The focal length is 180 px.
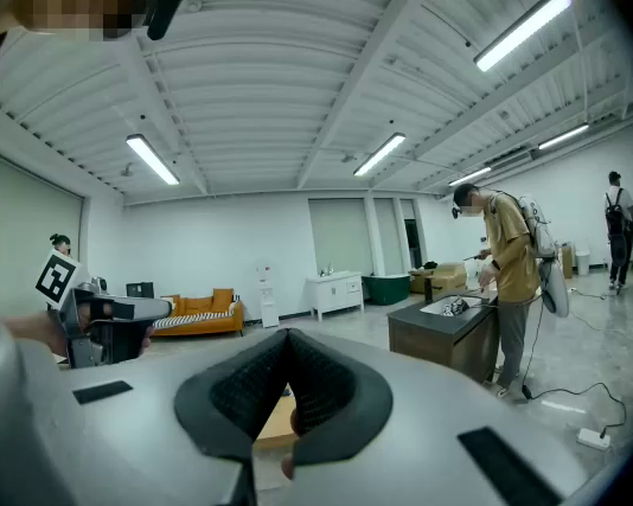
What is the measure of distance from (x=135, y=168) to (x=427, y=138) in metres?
4.834

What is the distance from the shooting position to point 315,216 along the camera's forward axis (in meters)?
3.993

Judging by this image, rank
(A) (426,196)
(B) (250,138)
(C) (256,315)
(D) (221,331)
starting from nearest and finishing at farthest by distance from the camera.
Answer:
(B) (250,138) < (D) (221,331) < (C) (256,315) < (A) (426,196)

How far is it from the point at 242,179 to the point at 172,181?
1.343 m

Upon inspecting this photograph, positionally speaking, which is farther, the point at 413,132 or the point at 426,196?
the point at 426,196

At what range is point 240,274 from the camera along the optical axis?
3.277 metres

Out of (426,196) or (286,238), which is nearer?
(286,238)

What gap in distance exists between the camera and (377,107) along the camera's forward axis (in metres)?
1.815

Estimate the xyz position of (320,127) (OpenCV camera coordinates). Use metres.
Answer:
(0.096, -1.676, 2.095)

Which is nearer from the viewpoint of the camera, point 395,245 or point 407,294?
point 407,294

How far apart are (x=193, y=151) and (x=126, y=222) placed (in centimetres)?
245.5

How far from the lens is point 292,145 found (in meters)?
2.374

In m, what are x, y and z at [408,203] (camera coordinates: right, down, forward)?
(2.762, -1.444, 5.027)

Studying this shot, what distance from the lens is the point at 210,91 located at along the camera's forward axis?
1172 millimetres

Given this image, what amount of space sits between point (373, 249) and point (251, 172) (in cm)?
325.8

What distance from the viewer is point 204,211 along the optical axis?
3.109 meters

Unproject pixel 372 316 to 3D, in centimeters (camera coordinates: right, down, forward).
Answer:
(102.8, 115.2, 314.2)

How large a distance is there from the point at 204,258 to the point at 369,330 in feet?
10.431

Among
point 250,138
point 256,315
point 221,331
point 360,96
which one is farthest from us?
point 256,315

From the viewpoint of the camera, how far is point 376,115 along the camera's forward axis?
1.971 m

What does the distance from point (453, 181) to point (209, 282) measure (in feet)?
20.378

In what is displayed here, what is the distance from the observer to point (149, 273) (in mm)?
2651

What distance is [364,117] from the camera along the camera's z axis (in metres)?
2.000
